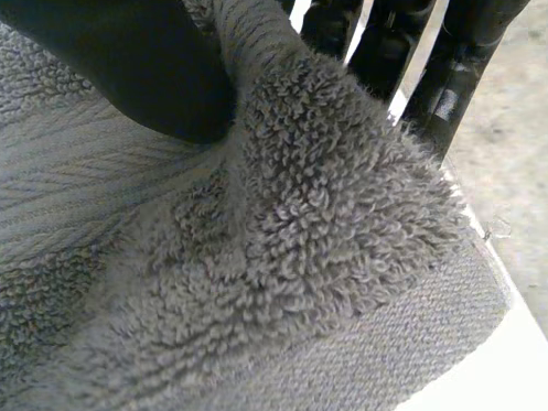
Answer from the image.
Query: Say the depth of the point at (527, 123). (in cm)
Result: 51.2 cm.
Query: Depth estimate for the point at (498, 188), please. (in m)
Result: 0.540 m.
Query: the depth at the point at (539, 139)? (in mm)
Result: 507 mm.
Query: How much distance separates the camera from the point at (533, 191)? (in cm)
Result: 51.8 cm.
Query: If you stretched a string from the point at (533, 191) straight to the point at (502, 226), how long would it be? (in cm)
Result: 5.7 cm.
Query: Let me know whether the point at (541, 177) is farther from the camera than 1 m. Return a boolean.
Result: False
